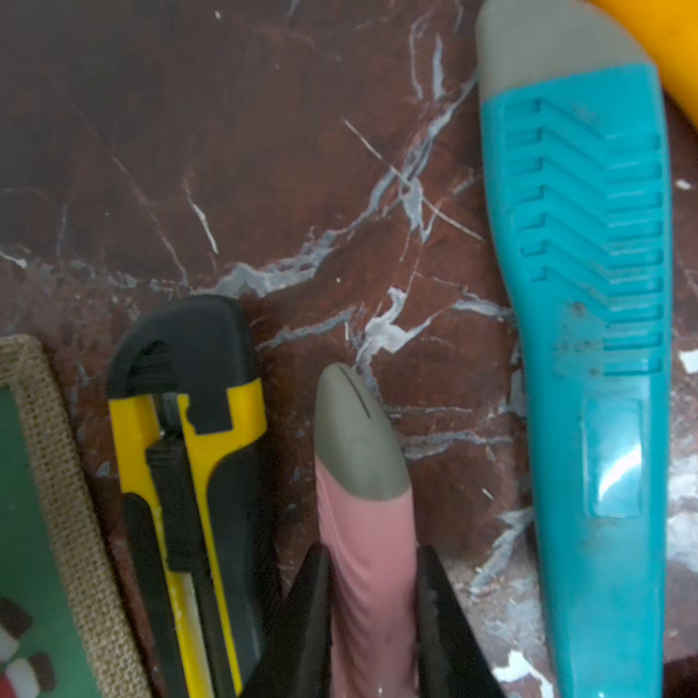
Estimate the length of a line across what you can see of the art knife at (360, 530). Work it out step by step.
True size ≈ 2.2 cm
Opposite edges: (319, 534), (414, 527)
Apparent size = √((414 - 319)² + (534 - 527)²) = 95 px
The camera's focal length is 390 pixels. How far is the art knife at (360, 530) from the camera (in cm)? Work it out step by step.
Distance = focal length · true size / apparent size = 390 · 2.2 / 95 = 9.0 cm
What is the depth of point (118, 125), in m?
0.106
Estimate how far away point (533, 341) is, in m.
0.084
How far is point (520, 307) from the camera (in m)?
0.084
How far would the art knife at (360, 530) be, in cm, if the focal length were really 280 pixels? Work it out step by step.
Distance = focal length · true size / apparent size = 280 · 2.2 / 95 = 6.5 cm
